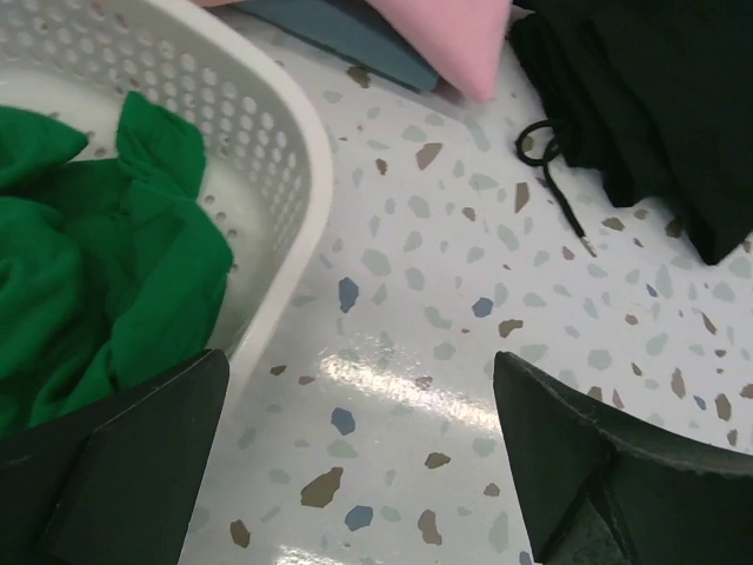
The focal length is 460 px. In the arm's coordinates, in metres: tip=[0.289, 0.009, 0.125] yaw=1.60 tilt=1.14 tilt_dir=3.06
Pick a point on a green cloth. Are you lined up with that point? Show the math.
Green cloth: at (115, 264)
Going straight down, the gripper lands at: (317, 388)
Gap right in the picture ≈ -0.106 m
Gap up in the picture ≈ 0.057 m
Picture right, in the arm's axes = (cos(yaw), sin(yaw)) = (cos(1.60), sin(1.60)) = (-0.029, 1.000)
Picture up, in the arm's axes = (-sin(yaw), cos(yaw)) = (-1.000, -0.029)
Move = gap right * picture right + gap up * picture up = -0.106 * (-0.029, 1.000) + 0.057 * (-1.000, -0.029) = (-0.054, -0.108) m
Goal = tip + move = (0.289, 0.009) + (-0.054, -0.108) = (0.235, -0.099) m
Distance to move = sqrt((-0.054)^2 + (-0.108)^2) = 0.121 m
Lined up (within 0.02 m)? 0.121 >= 0.02, so no
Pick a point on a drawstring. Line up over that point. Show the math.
Drawstring: at (553, 150)
Going straight down, the gripper lands at: (317, 388)
Gap right in the picture ≈ 0.168 m
Gap up in the picture ≈ 0.177 m
Picture right, in the arm's axes = (cos(yaw), sin(yaw)) = (cos(1.60), sin(1.60)) = (-0.029, 1.000)
Picture up, in the arm's axes = (-sin(yaw), cos(yaw)) = (-1.000, -0.029)
Move = gap right * picture right + gap up * picture up = 0.168 * (-0.029, 1.000) + 0.177 * (-1.000, -0.029) = (-0.182, 0.163) m
Goal = tip + move = (0.289, 0.009) + (-0.182, 0.163) = (0.107, 0.172) m
Distance to move = sqrt((-0.182)^2 + 0.163^2) = 0.244 m
Lined up already (within 0.02 m)? 0.244 >= 0.02, so no
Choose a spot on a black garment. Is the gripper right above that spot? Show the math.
Black garment: at (647, 81)
Going straight down, the gripper lands at: (317, 388)
Gap right in the picture ≈ 0.214 m
Gap up in the picture ≈ 0.208 m
Picture right, in the arm's axes = (cos(yaw), sin(yaw)) = (cos(1.60), sin(1.60)) = (-0.029, 1.000)
Picture up, in the arm's axes = (-sin(yaw), cos(yaw)) = (-1.000, -0.029)
Move = gap right * picture right + gap up * picture up = 0.214 * (-0.029, 1.000) + 0.208 * (-1.000, -0.029) = (-0.214, 0.208) m
Goal = tip + move = (0.289, 0.009) + (-0.214, 0.208) = (0.075, 0.217) m
Distance to move = sqrt((-0.214)^2 + 0.208^2) = 0.298 m
Lined up (within 0.02 m)? 0.298 >= 0.02, so no
